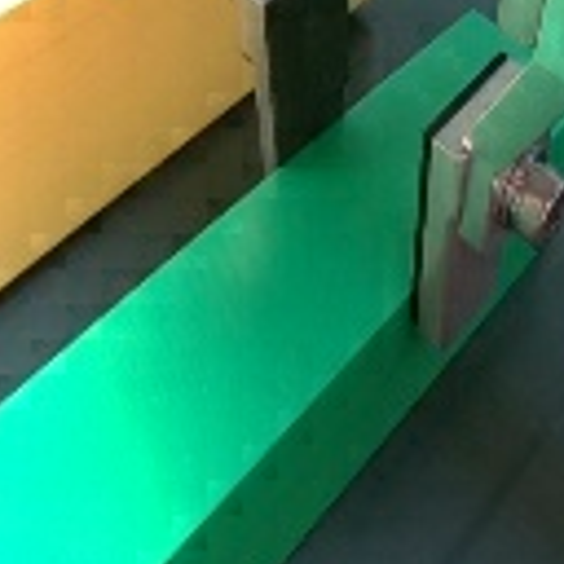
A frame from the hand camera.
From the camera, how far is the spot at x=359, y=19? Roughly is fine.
Around 10 inches.

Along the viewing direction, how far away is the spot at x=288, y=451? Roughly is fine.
Around 5 inches.

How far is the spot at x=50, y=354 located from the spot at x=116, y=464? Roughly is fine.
Around 2 inches.

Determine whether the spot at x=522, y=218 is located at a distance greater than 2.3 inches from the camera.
Yep.

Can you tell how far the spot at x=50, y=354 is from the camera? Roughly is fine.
Around 7 inches.

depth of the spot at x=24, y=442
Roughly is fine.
Around 5 inches.

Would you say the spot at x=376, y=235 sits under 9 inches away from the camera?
Yep.

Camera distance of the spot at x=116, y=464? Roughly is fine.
Around 5 inches.

